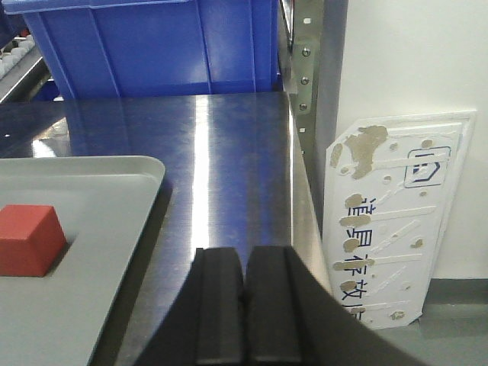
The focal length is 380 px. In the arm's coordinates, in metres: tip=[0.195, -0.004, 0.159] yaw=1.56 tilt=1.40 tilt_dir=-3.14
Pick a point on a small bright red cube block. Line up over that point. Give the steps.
Small bright red cube block: at (33, 240)
Spot straight below the gripper: (242, 264)
Offset right in the image ≈ -0.139 m
Offset up in the image ≈ 0.102 m
Image right, in the arm's axes = (cos(yaw), sin(yaw)) = (cos(1.56), sin(1.56)) = (0.011, 1.000)
Image up, in the arm's axes = (-sin(yaw), cos(yaw)) = (-1.000, 0.011)
Move = offset right × image right + offset up × image up = -0.139 × (0.011, 1.000) + 0.102 × (-1.000, 0.011) = (-0.104, -0.138) m
Goal = tip + move = (0.195, -0.004) + (-0.104, -0.138) = (0.091, -0.142) m
Length of the move = √((-0.104)² + (-0.138)²) = 0.173 m
Lined up already (within 0.02 m)? 0.173 ≥ 0.02, so no
